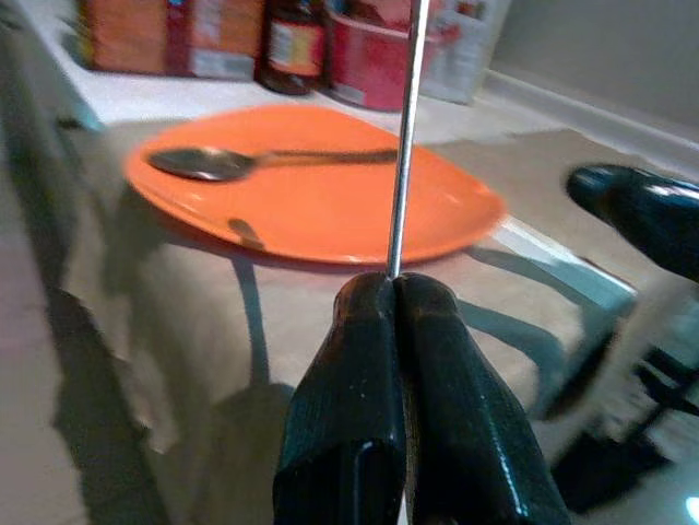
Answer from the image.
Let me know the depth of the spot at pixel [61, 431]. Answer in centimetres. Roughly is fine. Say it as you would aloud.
Eighty-nine centimetres
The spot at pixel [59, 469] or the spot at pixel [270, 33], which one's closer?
The spot at pixel [270, 33]
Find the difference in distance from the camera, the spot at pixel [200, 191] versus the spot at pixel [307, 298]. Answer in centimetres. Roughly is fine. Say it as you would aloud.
Four centimetres
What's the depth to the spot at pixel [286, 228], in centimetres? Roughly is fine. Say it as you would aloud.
Twenty-four centimetres
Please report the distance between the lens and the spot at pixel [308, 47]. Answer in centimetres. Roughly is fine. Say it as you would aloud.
Forty-seven centimetres
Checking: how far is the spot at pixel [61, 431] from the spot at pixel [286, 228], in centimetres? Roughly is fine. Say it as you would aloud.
Ninety-three centimetres
